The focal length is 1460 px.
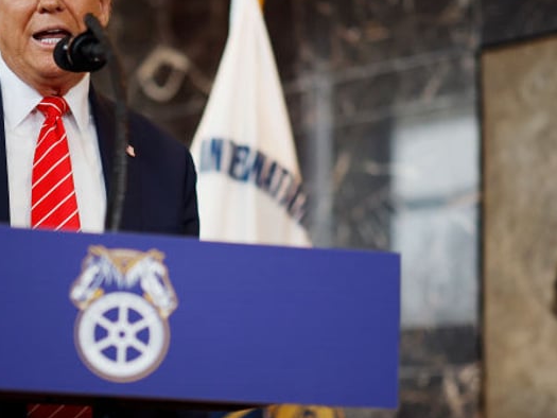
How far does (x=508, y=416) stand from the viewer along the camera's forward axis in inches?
190

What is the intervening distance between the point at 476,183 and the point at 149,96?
5.69 ft

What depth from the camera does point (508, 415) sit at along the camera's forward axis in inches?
190

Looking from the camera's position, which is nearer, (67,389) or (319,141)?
(67,389)

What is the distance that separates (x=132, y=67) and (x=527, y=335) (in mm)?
2338

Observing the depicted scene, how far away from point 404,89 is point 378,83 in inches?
5.1

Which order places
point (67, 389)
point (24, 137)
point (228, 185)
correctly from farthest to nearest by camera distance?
point (228, 185)
point (24, 137)
point (67, 389)

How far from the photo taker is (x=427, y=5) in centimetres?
532

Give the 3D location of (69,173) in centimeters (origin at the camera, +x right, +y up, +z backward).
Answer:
(-32, 6, -224)

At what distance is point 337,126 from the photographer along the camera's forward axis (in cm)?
549

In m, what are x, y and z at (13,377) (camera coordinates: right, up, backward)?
(-0.30, -0.19, -1.62)

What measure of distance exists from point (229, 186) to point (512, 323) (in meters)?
1.15

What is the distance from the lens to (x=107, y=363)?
1.65 m

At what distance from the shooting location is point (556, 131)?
4.87 meters

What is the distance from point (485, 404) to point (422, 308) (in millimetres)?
430

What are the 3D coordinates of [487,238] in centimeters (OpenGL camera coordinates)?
(71, -10, -501)

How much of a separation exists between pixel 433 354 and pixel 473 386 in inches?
8.0

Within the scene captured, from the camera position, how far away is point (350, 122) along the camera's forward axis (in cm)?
546

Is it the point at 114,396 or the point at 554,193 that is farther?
the point at 554,193

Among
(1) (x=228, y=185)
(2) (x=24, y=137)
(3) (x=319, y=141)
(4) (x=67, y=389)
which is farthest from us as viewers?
(3) (x=319, y=141)

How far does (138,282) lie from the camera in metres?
1.67

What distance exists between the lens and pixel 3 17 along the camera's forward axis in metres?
2.34

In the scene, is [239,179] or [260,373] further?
[239,179]
